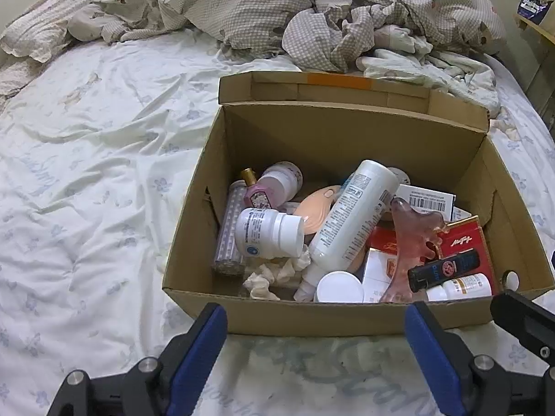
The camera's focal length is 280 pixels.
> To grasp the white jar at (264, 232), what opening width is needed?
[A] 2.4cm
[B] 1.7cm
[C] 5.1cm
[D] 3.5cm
[C] 5.1cm
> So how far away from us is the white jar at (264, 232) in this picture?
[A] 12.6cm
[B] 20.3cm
[B] 20.3cm
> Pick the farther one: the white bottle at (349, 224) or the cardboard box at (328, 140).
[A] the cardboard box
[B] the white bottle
[A] the cardboard box
